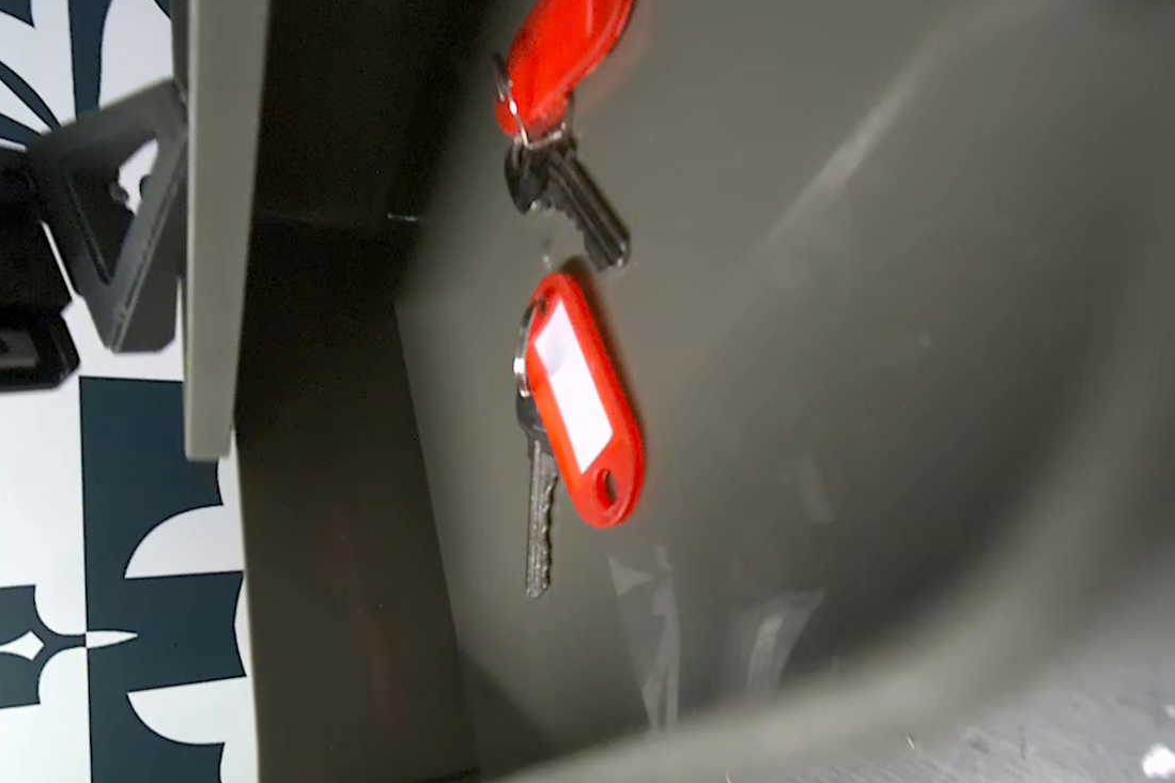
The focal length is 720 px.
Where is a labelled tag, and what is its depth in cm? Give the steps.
Position in the image: (574, 380)
Edge pixels: (540, 285), (623, 519)
Apparent size = √((623 − 540)² + (519 − 285)²) = 248 px
Real size ≈ 4.0 cm
Depth = focal length × real size ÷ apparent size = 720 × 4.0 ÷ 248 = 11.6 cm
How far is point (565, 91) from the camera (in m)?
0.115
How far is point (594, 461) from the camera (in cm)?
12.1
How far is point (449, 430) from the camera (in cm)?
20.2
